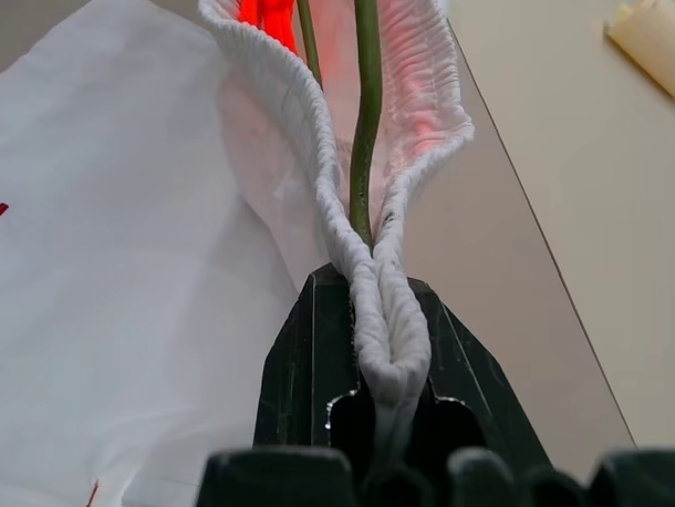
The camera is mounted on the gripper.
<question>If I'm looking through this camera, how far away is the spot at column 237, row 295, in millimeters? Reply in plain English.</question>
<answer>The z-distance from the camera to the spot at column 237, row 295 is 209 mm.</answer>
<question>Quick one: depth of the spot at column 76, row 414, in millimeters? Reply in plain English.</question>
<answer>The spot at column 76, row 414 appears at a camera distance of 167 mm.</answer>
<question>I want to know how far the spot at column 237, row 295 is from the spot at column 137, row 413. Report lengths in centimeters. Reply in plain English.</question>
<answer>Measured point to point, the spot at column 237, row 295 and the spot at column 137, row 413 are 6.5 cm apart.</answer>
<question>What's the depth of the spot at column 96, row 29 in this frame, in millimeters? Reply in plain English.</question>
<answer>The spot at column 96, row 29 appears at a camera distance of 240 mm.</answer>
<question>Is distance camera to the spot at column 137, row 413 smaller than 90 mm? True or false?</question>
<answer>False</answer>
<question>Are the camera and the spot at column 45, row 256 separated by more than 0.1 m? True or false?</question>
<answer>True</answer>
